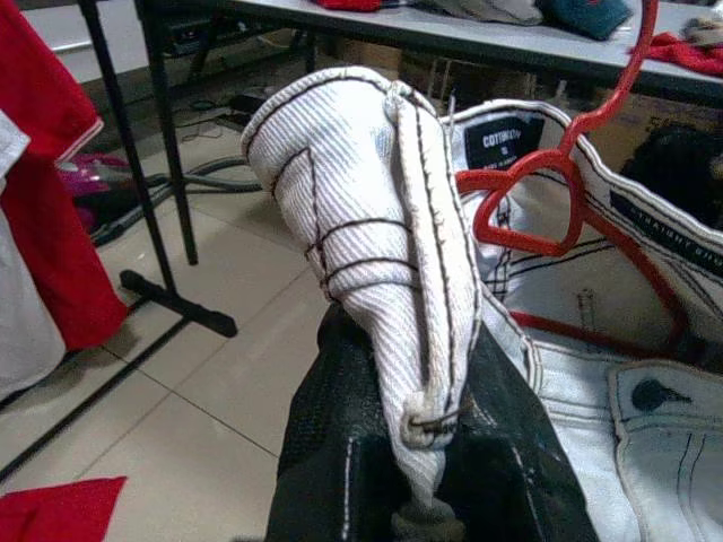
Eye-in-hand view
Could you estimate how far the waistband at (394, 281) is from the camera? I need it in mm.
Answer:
63 millimeters.
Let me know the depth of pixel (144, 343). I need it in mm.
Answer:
985 millimeters.
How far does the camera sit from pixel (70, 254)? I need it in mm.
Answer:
821 millimeters.
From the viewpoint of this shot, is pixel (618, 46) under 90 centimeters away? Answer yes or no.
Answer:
Yes.
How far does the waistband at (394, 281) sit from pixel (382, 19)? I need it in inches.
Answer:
29.2 inches.
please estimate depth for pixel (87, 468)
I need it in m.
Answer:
0.823 meters.
